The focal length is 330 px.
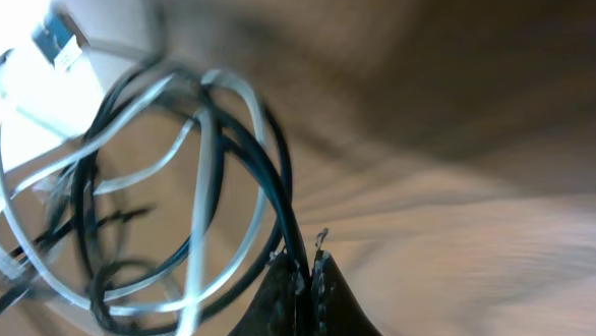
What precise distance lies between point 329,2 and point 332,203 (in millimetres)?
91

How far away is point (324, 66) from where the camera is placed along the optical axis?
0.346 feet

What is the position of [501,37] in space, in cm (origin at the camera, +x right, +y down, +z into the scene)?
(3.9, -2.5, 6.2)

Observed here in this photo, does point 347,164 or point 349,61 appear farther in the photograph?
point 347,164

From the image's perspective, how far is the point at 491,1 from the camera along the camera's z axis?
0.195ft

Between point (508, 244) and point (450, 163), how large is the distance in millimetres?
27

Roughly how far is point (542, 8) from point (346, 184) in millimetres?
91

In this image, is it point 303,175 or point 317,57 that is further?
point 303,175

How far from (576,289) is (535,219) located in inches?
0.82

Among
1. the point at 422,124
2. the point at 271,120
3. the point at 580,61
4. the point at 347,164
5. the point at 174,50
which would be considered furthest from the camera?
the point at 174,50

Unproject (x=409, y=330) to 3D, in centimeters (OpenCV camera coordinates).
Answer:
(5.7, 8.3, 16.9)

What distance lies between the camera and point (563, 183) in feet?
0.22

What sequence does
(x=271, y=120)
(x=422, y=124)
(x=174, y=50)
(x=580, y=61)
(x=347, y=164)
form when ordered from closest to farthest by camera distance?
(x=580, y=61) → (x=422, y=124) → (x=347, y=164) → (x=271, y=120) → (x=174, y=50)

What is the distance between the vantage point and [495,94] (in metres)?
0.07

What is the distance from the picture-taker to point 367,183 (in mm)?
124

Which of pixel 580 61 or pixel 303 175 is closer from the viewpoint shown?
pixel 580 61

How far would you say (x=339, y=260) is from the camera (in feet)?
0.62

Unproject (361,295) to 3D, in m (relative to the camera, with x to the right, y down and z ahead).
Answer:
(0.037, 0.075, 0.194)

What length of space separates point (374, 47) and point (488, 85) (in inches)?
1.18

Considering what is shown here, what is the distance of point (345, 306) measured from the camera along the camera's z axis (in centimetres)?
6.3

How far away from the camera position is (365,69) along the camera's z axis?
0.09 metres

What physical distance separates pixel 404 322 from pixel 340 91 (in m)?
0.13

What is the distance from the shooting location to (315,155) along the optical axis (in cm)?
14.3
